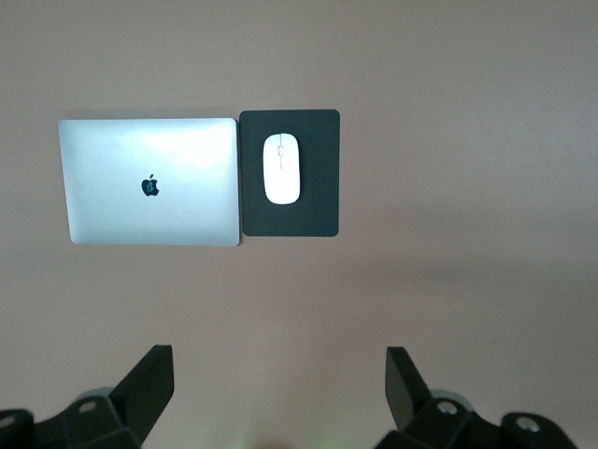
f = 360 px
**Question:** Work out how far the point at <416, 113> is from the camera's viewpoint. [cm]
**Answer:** Around 57.6 cm

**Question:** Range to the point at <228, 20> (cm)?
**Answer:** Around 56.6 cm

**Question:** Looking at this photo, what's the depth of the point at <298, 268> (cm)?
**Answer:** Around 62.9 cm

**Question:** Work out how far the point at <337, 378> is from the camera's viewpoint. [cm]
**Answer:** Around 66.0 cm

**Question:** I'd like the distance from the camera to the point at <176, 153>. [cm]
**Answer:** Around 59.6 cm

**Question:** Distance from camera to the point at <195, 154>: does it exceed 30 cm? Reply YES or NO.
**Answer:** YES

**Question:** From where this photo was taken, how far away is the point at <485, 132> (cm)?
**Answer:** Around 57.6 cm

